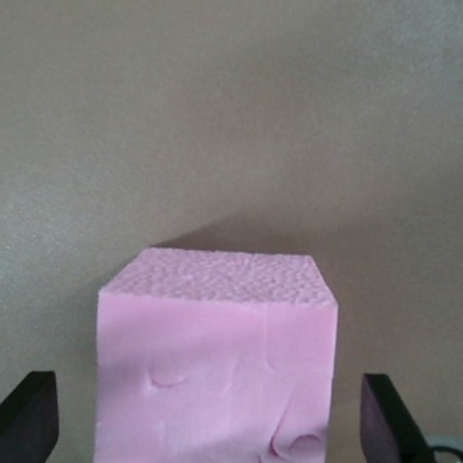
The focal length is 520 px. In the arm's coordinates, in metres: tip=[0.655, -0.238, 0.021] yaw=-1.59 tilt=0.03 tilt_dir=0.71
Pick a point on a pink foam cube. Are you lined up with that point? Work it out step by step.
Pink foam cube: pixel (214, 395)
Where the gripper would land: (208, 402)
Error right in the image ≈ 0.005 m
Error up in the image ≈ 0.017 m
Image right, in the arm's axes = (cos(yaw), sin(yaw)) = (cos(-1.59), sin(-1.59)) = (-0.019, -1.000)
Image up, in the arm's axes = (-sin(yaw), cos(yaw)) = (1.000, -0.019)
Move = error right * image right + error up * image up = 0.005 * (-0.019, -1.000) + 0.017 * (1.000, -0.019) = (0.017, -0.005) m
New position = tip + move = (0.655, -0.238) + (0.017, -0.005) = (0.672, -0.243) m
Distance to move = sqrt(0.017^2 + (-0.005)^2) = 0.018 m
Lined up (within 0.02 m)? 0.018 < 0.02, so yes
